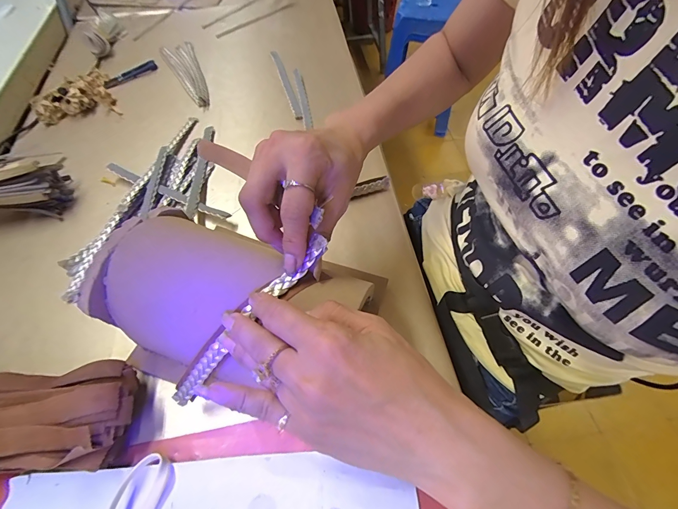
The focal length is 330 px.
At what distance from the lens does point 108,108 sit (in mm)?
517

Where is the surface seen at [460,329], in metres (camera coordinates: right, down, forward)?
(0.131, 0.081, 0.357)

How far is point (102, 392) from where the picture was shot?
0.842ft

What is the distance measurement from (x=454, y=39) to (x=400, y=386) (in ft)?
1.10

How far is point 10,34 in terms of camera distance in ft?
2.21

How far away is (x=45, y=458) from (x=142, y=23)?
2.490 ft

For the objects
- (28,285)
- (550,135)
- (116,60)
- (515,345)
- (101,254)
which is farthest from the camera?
(116,60)

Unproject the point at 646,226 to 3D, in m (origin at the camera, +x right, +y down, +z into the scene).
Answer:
(0.147, -0.013, 0.157)

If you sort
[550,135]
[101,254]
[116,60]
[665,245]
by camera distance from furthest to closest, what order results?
[116,60] > [101,254] > [550,135] > [665,245]

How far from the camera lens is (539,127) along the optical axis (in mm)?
199

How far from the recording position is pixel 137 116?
510mm

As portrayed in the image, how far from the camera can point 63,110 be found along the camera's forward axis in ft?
1.66

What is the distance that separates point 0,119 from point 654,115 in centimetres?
75.8

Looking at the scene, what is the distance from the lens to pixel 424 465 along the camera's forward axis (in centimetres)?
15.8

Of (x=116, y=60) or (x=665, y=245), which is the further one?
(x=116, y=60)

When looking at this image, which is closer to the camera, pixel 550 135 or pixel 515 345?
pixel 550 135

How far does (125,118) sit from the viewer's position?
1.677 ft

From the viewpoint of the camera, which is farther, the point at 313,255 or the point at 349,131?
the point at 349,131

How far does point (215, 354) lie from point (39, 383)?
16.6 centimetres

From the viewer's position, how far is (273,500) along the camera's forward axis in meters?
0.26

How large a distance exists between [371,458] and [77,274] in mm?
367

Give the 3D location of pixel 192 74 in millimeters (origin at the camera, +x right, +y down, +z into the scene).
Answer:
(-243, -297, 545)

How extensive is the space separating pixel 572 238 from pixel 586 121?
63 millimetres
